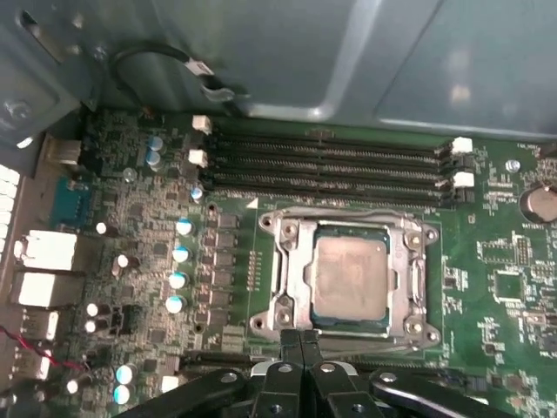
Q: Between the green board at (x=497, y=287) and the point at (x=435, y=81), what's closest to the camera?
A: point at (x=435, y=81)
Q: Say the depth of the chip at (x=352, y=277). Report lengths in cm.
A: 18.3
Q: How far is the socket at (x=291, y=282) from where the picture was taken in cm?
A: 18.4
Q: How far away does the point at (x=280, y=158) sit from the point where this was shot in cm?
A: 20.3
